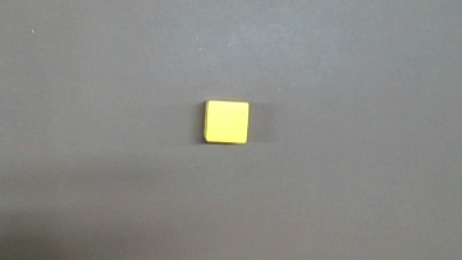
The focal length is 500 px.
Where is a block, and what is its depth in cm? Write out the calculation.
Position in the image: (225, 115)
Opposite edges: (204, 121), (247, 123)
Span in pixels = sqrt((247 - 204)**2 + (123 - 121)**2) = 43 px
Physical span ~ 5.2 cm
Distance = focal length * physical span / span in pixels = 500 * 5.2 / 43 = 60.5 cm
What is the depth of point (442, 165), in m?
0.661
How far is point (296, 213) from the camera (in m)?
0.673
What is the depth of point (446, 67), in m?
0.641
